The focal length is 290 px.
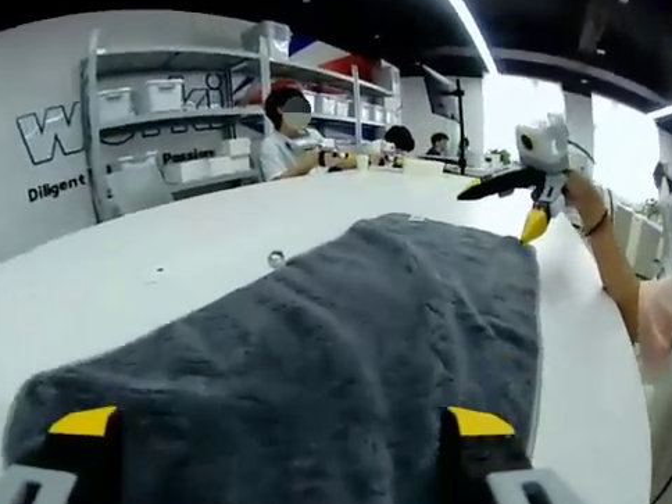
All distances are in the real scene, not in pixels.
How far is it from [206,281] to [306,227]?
0.817 ft

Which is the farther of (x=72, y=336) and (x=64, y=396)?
(x=72, y=336)

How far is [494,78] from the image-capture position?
440.8 centimetres

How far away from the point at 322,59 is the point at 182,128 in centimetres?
262.4

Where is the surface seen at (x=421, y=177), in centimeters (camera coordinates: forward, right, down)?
(141.3, 43.9, -38.3)

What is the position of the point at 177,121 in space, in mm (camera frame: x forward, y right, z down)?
(2432, -1545, -1374)

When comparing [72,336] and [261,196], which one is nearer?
[72,336]

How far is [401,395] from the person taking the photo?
0.165 meters

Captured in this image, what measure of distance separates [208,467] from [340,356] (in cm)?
11.7

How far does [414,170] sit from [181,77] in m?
2.564

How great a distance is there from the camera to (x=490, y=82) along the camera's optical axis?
4496mm

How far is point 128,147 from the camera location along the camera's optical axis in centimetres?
209.4

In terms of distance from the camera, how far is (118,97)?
1.466 m

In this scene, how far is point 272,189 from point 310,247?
0.642 meters

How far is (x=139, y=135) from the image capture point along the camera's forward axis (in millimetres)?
2163

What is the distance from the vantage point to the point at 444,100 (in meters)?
1.844

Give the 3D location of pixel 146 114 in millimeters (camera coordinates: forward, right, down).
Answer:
(1648, -1339, -1066)

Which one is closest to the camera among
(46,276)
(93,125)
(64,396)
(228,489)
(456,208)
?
(228,489)

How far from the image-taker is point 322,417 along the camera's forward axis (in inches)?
5.86

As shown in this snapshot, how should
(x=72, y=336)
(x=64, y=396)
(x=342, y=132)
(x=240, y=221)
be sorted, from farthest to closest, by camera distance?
1. (x=342, y=132)
2. (x=240, y=221)
3. (x=72, y=336)
4. (x=64, y=396)

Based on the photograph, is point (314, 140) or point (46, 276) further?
point (314, 140)

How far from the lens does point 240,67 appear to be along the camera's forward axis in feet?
8.779

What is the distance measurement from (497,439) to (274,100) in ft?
6.527
